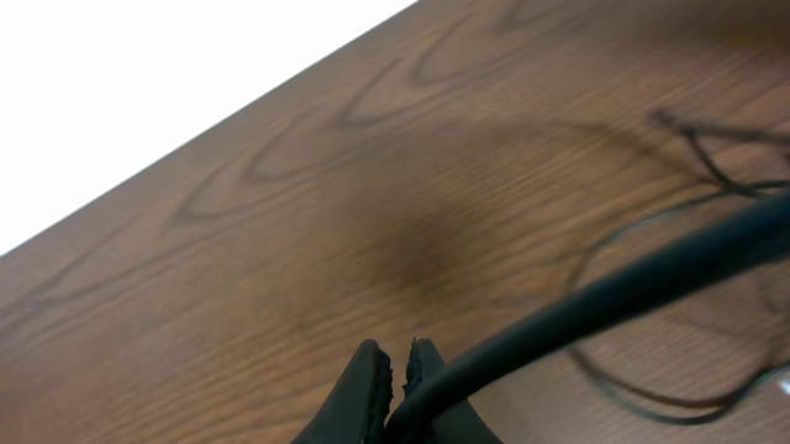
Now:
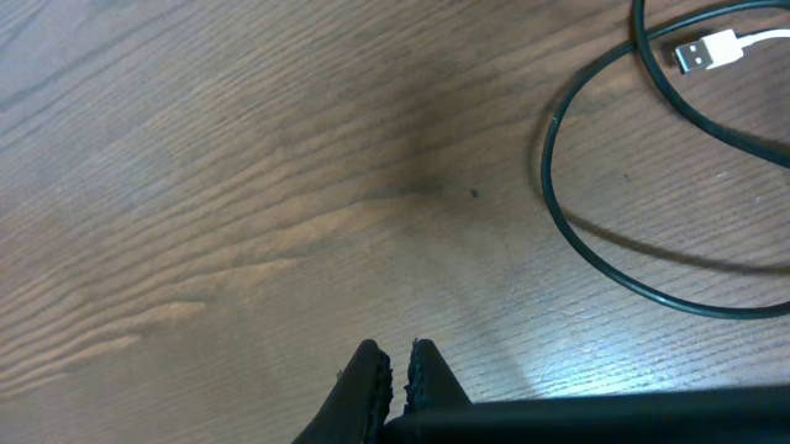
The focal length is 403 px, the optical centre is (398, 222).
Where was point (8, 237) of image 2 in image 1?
[55, 408]
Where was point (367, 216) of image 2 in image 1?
hidden
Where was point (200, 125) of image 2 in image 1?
[237, 312]
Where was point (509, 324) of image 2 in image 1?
out of view
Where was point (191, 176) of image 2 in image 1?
[226, 353]
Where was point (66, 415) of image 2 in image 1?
out of view
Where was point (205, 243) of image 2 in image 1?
[231, 409]
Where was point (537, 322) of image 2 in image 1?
out of view
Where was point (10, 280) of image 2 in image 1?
out of view
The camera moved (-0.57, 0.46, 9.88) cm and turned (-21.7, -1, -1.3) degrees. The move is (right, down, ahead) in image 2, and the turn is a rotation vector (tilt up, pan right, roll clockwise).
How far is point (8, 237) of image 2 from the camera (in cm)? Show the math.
Same point in image 1: (55, 408)
Lens distortion: small
With the camera's turn undone = (55, 408) rotated by (21.7, 1, 1.3) degrees = (94, 236)
Parallax in x = 94 - 8 = 86 px
Pixels from centre = 94 - 398 = -304 px
Depth = (focal length * move right - pixels from centre * move ahead) / parallax = (403 * (-0.57) - (-304) * 9.88) / 86 = (-229.71 - (-3003.52)) / 86 = 2773.81 / 86 = 32.3 cm
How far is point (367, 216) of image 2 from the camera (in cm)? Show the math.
Same point in image 1: hidden, so can't triangulate
Depth ~ 23.0 cm
